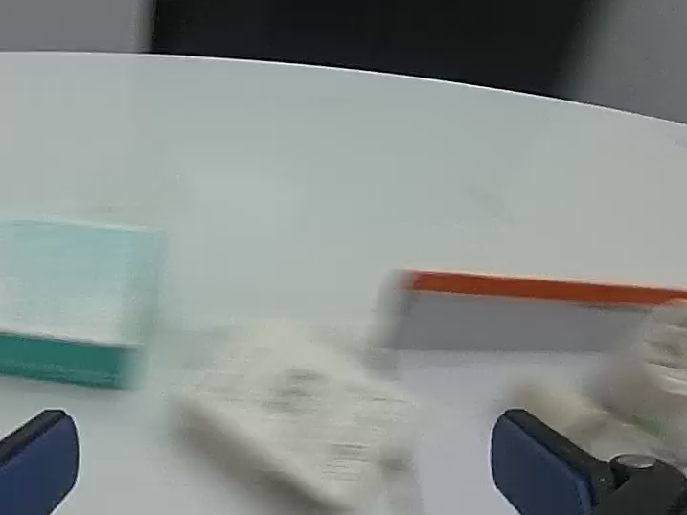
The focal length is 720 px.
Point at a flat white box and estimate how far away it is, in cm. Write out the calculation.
Position in the image: (297, 413)
Opposite edges: (205, 351), (388, 459)
Apparent size = sqrt((388 - 205)**2 + (459 - 351)**2) = 212 px
Physical size ~ 8.3 cm
Distance = focal length * physical size / apparent size = 720 * 8.3 / 212 = 28.2 cm
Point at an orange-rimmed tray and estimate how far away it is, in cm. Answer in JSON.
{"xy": [579, 312], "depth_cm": 32.7}
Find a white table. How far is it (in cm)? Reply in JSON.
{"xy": [195, 138], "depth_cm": 42.9}
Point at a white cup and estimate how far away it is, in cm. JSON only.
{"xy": [679, 359], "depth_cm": 29.7}
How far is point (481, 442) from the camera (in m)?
0.300
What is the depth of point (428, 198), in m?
0.425
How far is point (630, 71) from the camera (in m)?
1.260
